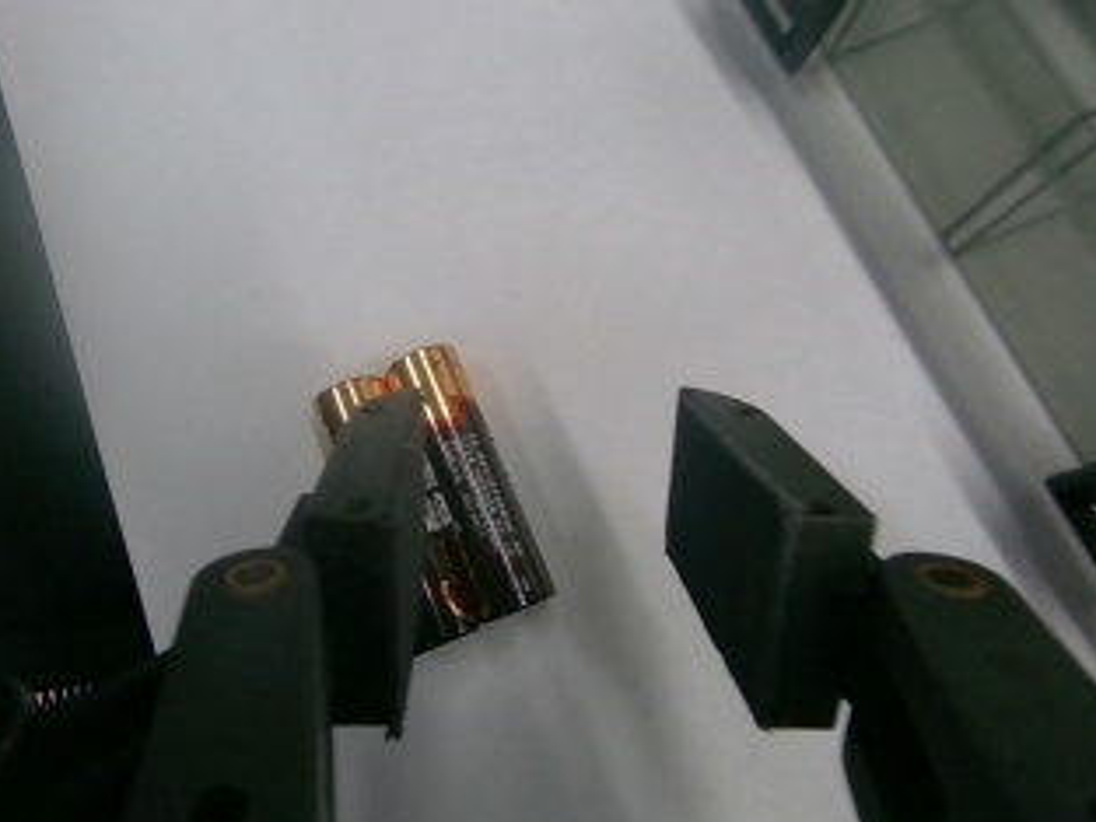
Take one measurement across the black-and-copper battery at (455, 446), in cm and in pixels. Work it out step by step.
Real span ≈ 4.8 cm
Opposite edges: (416, 350), (521, 606)
Span in pixels = sqrt((521 - 416)^2 + (606 - 350)^2) = 277 px
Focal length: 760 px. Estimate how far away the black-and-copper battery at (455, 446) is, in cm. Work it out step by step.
Distance = focal length * real span / span in pixels = 760 * 4.8 / 277 = 13.2 cm
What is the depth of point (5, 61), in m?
0.172
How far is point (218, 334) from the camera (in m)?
0.154
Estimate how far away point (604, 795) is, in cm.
13.1
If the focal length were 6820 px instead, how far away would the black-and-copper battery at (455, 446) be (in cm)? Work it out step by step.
Distance = focal length * real span / span in pixels = 6820 * 4.8 / 277 = 118.2 cm
